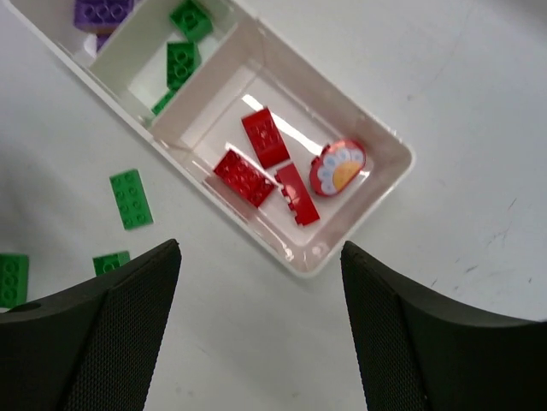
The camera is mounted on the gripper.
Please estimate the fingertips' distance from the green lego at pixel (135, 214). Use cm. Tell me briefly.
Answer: Something like 27.4 cm.
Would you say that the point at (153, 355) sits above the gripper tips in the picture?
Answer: No.
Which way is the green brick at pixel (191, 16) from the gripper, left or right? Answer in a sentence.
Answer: That's left.
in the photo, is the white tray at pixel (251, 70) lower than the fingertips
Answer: No.
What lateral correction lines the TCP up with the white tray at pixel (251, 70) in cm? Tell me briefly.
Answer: From here, 2.0 cm to the left.
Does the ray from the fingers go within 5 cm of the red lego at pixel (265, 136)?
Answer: no
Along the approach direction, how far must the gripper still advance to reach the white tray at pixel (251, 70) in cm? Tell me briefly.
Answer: 27.2 cm ahead.
